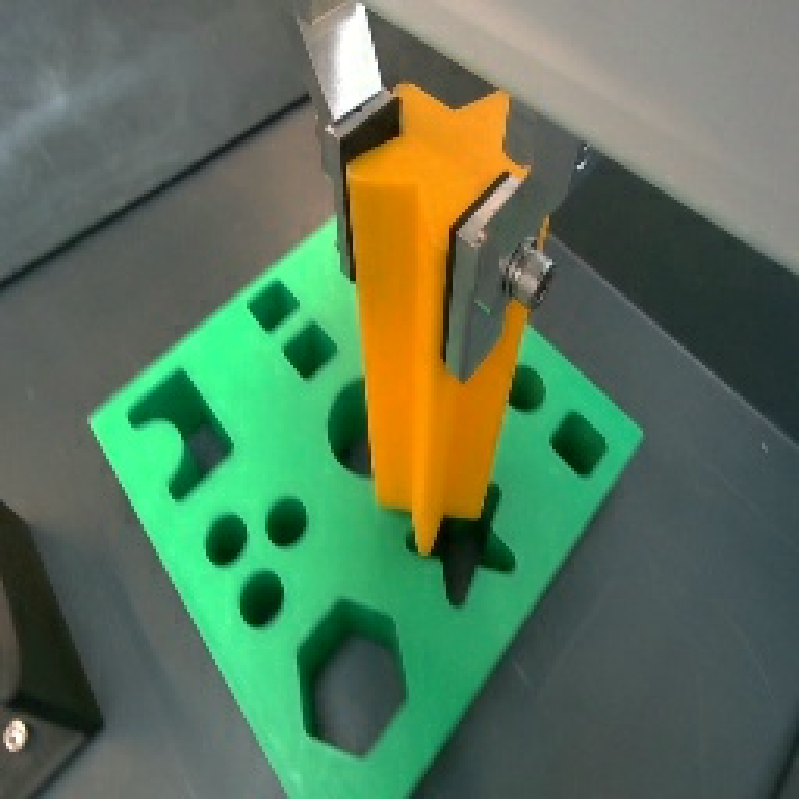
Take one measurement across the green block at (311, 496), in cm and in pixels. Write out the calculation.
True size: about 24.2 cm
Edge pixels: (136, 379), (515, 632)
Apparent size = sqrt((515 - 136)^2 + (632 - 379)^2) = 456 px
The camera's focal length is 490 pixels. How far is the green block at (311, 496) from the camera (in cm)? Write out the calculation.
Depth = focal length * true size / apparent size = 490 * 24.2 / 456 = 26.0 cm
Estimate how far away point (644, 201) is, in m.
0.345
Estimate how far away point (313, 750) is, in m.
0.210
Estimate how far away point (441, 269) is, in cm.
11.9
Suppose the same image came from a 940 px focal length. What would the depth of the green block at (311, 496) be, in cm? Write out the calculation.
Depth = focal length * true size / apparent size = 940 * 24.2 / 456 = 49.9 cm
